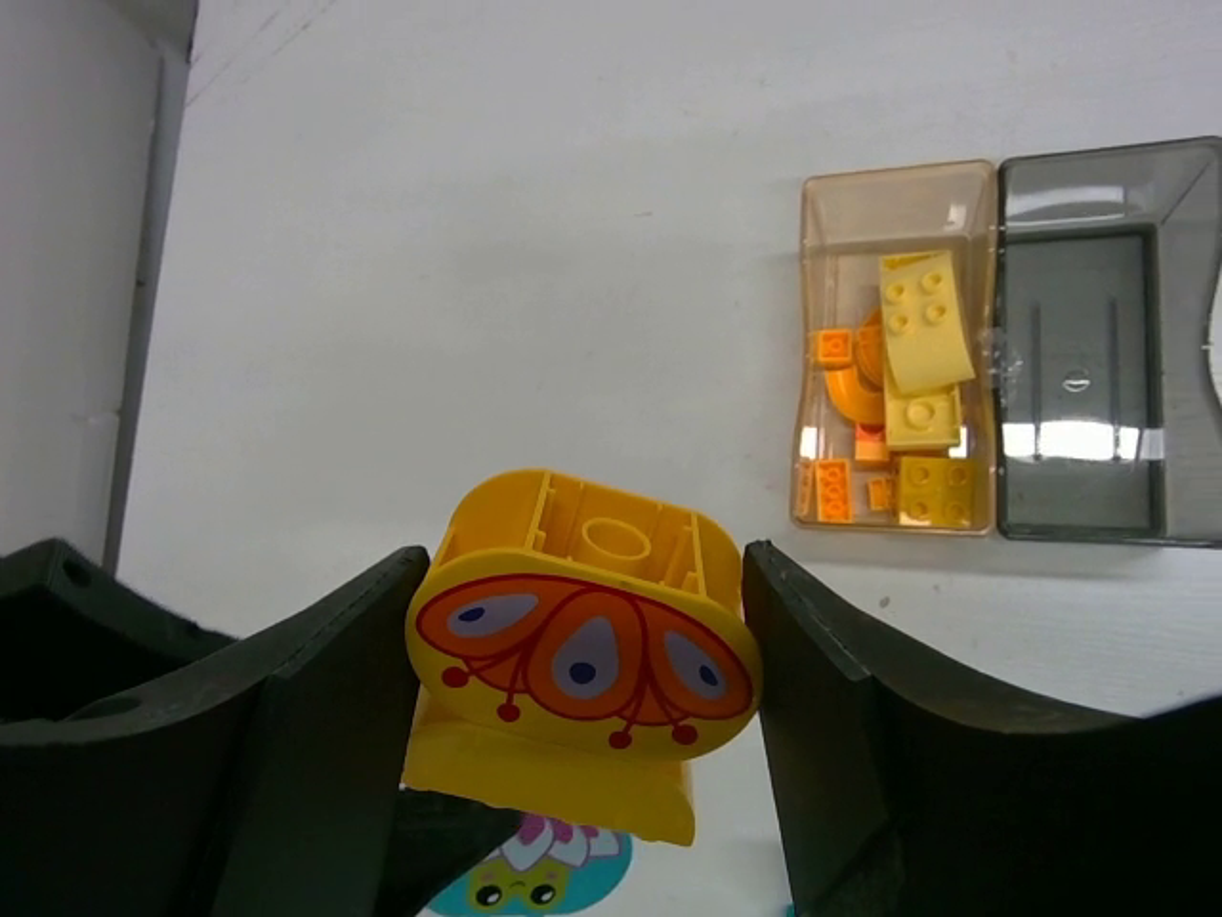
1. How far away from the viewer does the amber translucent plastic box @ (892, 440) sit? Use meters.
0.339
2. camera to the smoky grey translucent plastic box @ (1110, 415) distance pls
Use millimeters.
342
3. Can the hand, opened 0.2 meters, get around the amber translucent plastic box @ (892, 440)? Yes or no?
Yes.
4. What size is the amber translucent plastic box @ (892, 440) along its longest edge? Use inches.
6.3
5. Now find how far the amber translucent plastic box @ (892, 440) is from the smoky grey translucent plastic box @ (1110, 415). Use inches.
4.0
